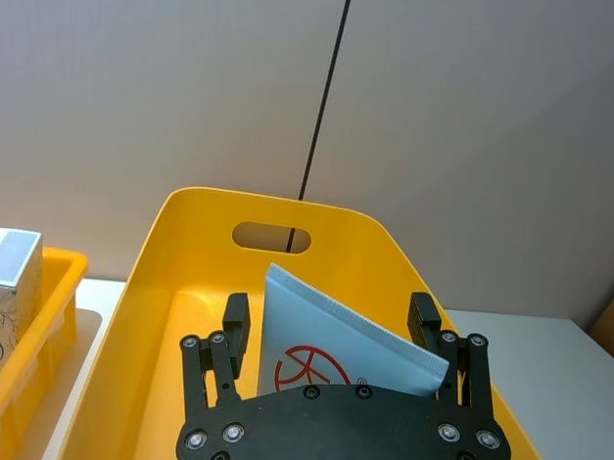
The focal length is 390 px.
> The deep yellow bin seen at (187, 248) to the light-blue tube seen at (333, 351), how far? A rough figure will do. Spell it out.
twenty-six centimetres
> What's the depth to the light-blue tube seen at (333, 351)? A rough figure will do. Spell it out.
fifteen centimetres
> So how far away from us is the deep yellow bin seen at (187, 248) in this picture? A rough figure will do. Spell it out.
thirty-seven centimetres
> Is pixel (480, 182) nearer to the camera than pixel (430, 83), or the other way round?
pixel (430, 83)
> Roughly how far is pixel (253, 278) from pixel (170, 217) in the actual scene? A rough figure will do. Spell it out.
twelve centimetres
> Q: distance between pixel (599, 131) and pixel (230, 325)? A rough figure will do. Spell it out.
forty-three centimetres
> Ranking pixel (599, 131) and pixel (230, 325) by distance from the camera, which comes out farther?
pixel (599, 131)
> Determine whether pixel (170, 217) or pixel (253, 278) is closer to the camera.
pixel (170, 217)
